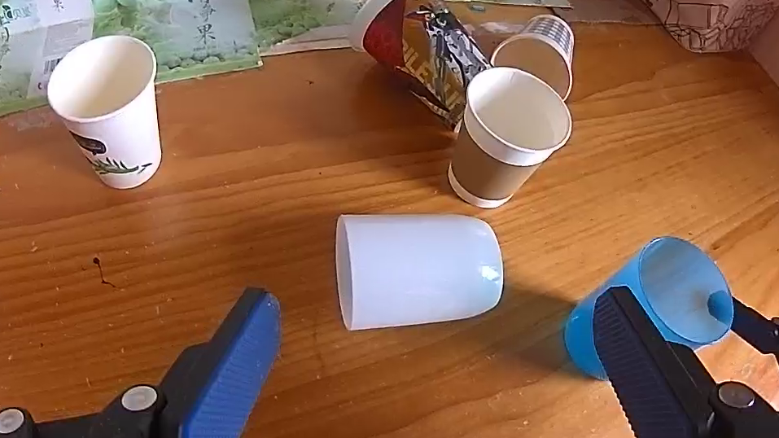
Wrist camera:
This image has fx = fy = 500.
If a grasp were aimed at the exact centre of this view, on which side of the white paper cup @ 102,87 would the gripper close, left or right?
Right
To push the printed cup @ 514,120 toward the blue cup @ 681,289, which side of the printed cup @ 514,120 does my hand go on, left or right, from the camera's view?
Left
Suppose each object is pasted where the other one was. Is the printed cup @ 514,120 now to the left or right of the blue cup @ 681,289?
Right
